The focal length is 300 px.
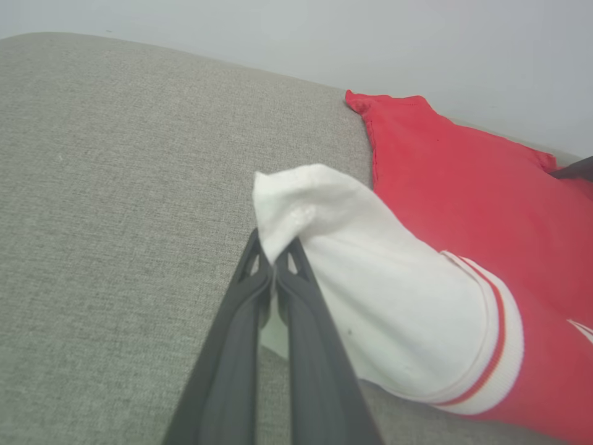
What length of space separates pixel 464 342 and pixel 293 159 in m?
0.18

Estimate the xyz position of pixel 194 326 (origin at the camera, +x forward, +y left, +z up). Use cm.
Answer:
(14.7, 5.0, -5.0)

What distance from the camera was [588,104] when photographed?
586 millimetres

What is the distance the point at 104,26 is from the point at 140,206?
0.55m

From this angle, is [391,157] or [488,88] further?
[488,88]

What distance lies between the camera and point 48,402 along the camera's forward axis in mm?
116

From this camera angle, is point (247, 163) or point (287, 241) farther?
point (247, 163)

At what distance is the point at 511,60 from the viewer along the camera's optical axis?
53.6cm

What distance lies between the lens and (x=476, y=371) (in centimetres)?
11.7

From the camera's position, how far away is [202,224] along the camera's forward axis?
18.5 centimetres

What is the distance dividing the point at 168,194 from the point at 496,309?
187mm

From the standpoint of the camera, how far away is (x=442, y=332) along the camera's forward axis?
0.378ft

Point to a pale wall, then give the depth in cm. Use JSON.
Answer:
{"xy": [326, 37], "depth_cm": 51.9}

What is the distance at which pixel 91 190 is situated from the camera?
182 mm

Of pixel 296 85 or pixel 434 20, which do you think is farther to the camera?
pixel 434 20

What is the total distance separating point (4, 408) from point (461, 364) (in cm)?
18.0

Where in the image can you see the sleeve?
(388,296)

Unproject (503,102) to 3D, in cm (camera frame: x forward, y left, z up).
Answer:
(59.4, -41.2, 23.9)

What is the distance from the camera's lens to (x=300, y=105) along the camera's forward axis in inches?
12.82
